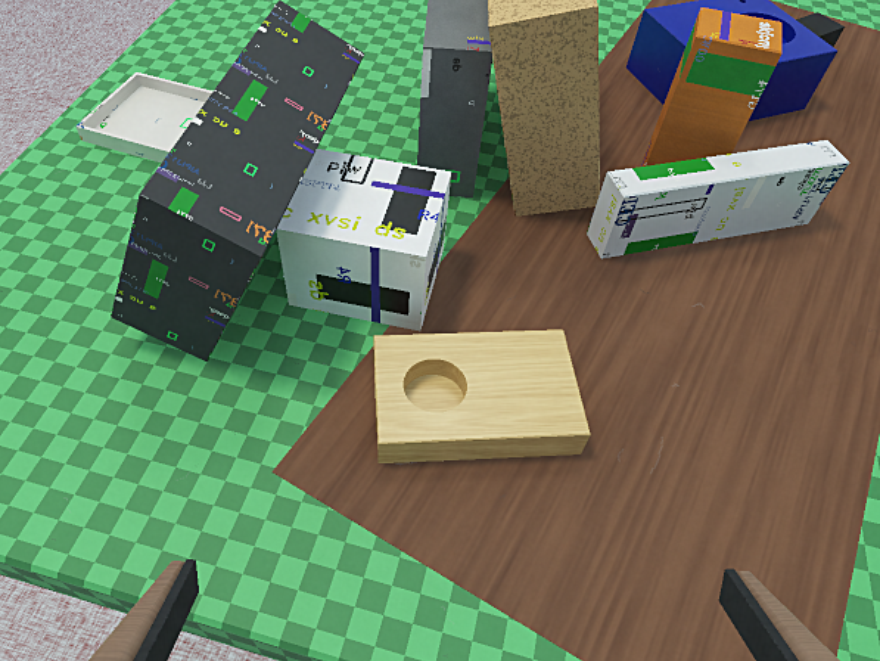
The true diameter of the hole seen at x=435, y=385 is 3cm.
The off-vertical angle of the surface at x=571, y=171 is 0°.
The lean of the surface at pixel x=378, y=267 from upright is 0°.
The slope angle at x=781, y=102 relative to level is 90°.
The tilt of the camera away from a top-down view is 38°.
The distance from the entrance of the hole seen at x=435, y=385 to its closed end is 1cm.
